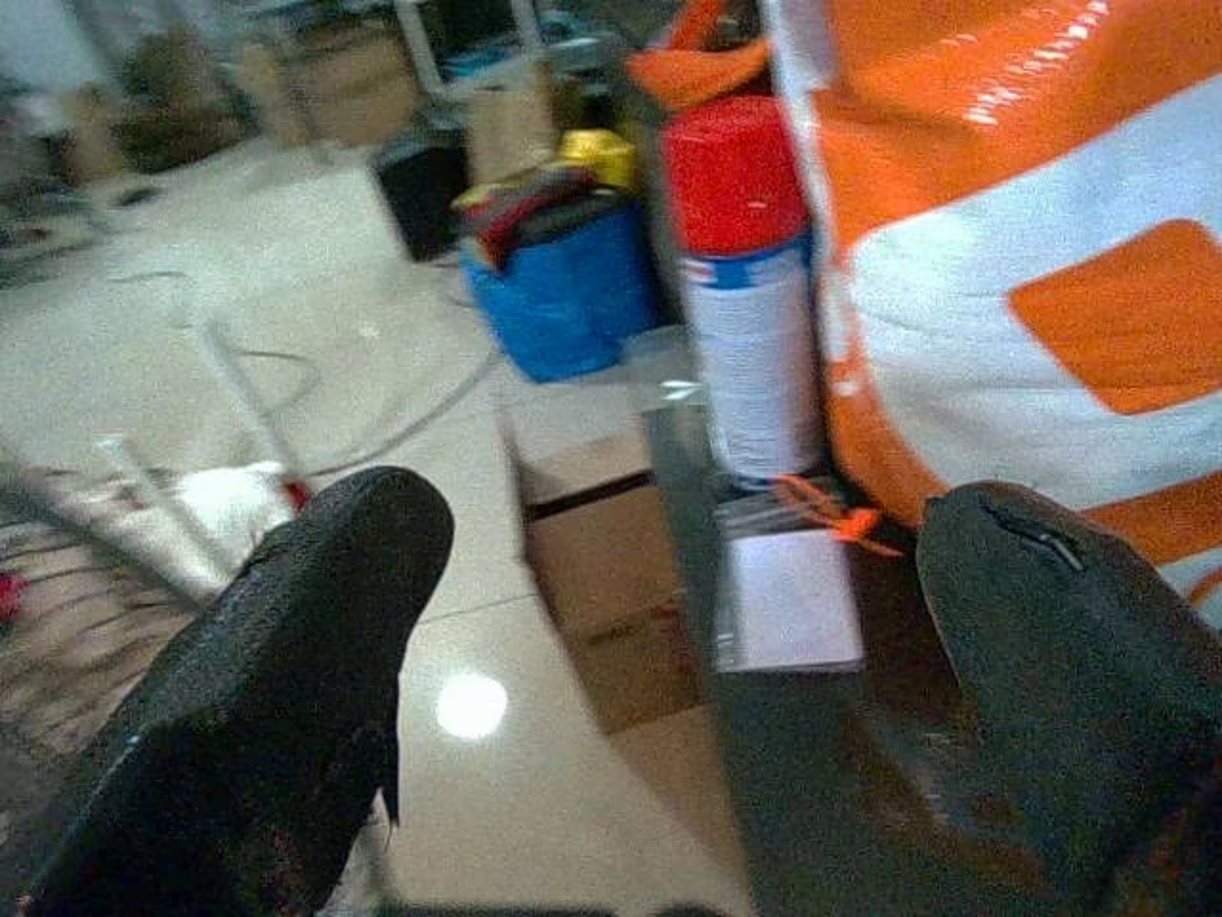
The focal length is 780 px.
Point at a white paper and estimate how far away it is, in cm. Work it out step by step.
Location: (795, 602)
Opposite edges: (738, 601), (853, 599)
Apparent size = sqrt((853 - 738)^2 + (601 - 599)^2) = 115 px
Actual size ≈ 5.6 cm
Depth = focal length * actual size / apparent size = 780 * 5.6 / 115 = 38.0 cm
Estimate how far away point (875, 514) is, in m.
0.410
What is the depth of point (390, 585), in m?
0.083
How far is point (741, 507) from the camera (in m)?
0.451
